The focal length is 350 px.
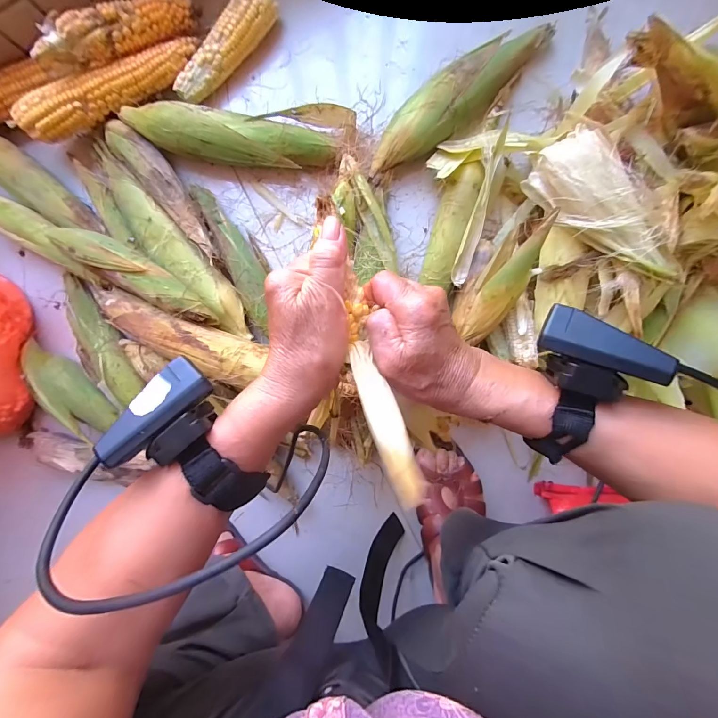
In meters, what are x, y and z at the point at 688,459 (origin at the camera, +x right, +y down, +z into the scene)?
(0.176, 0.054, 0.186)

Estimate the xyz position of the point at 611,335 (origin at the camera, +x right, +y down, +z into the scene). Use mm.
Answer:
(149, -14, 205)

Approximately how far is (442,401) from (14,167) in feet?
1.793

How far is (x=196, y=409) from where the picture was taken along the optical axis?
8.31 inches

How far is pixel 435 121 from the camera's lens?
0.383m

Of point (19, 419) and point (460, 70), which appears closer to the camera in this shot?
point (460, 70)

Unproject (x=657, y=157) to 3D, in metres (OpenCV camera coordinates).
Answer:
(0.305, -0.206, 0.355)

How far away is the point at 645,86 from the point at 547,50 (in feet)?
0.392

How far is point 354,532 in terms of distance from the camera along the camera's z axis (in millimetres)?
490

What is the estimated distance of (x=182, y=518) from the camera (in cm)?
19.9

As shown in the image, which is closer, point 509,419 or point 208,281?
point 509,419

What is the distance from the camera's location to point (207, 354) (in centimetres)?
37.4

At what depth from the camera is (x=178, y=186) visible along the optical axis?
15.83 inches

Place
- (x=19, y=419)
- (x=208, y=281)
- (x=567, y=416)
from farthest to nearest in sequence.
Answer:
(x=19, y=419)
(x=208, y=281)
(x=567, y=416)

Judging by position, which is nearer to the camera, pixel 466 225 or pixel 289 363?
pixel 289 363

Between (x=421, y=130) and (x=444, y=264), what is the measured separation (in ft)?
0.486

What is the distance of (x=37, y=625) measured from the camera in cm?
17.3

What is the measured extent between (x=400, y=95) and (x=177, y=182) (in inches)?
11.25

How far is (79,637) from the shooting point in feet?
0.567

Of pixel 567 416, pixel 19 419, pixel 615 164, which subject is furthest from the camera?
pixel 19 419

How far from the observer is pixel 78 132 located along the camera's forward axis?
0.422 metres

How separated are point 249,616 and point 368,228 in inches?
18.11

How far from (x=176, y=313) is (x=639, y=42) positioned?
0.516 metres
